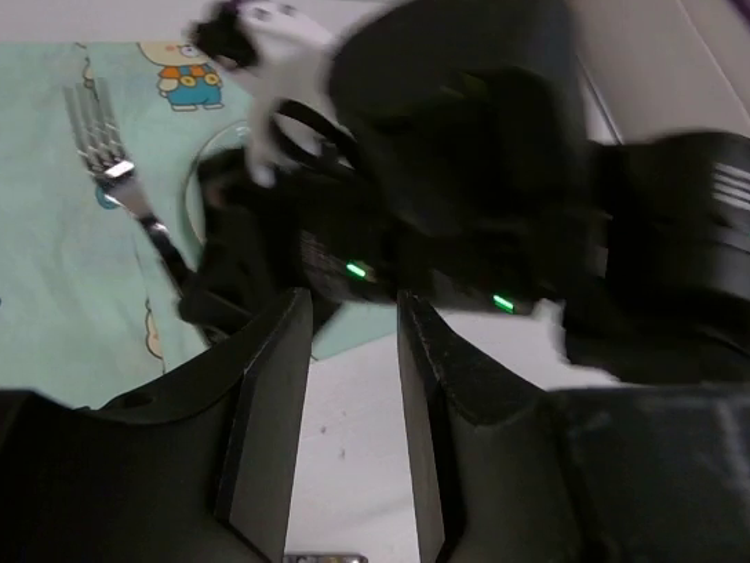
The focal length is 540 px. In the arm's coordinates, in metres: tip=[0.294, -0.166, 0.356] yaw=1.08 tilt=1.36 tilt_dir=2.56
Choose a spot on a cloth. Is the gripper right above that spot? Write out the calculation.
Cloth: pixel (69, 318)
Going straight down, the gripper lands at: (195, 433)
Gap right in the image ≈ -0.110 m
Gap up in the image ≈ 0.082 m
Image right, in the arm's axes = (cos(yaw), sin(yaw)) = (cos(1.08), sin(1.08)) = (0.471, 0.882)
Image up, in the arm's axes = (-sin(yaw), cos(yaw)) = (-0.882, 0.471)
Move = gap right * image right + gap up * image up = -0.110 * (0.471, 0.882) + 0.082 * (-0.882, 0.471) = (-0.124, -0.058) m
Target = tip + move = (0.294, -0.166) + (-0.124, -0.058) = (0.170, -0.224) m
Distance to move = sqrt((-0.124)^2 + (-0.058)^2) = 0.137 m
Lined up (within 0.02 m)? 0.137 >= 0.02, so no
